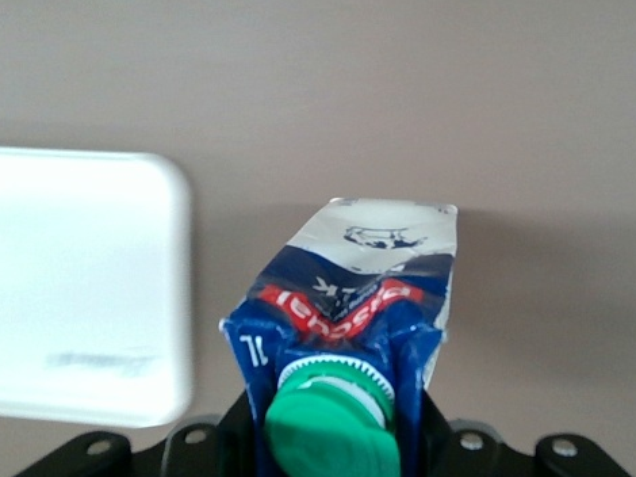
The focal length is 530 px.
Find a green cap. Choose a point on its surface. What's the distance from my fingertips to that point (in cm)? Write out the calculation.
Where the fingertips would meet: pixel (342, 396), depth ≈ 16.4 cm
Green cap: pixel (329, 416), depth ≈ 11.4 cm
Ahead = object depth − fingertip depth = 11.4 − 16.4 = -5.0 cm
Right of the fingertips ≈ 0.0 cm
Down from the fingertips ≈ -1.3 cm
Distance = √(ahead² + right² + down²) = √((-5.0)² + 0.0² + (-1.3)²) = 5.2 cm
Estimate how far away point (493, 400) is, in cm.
39.9
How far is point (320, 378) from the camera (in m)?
0.12
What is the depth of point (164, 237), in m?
0.39
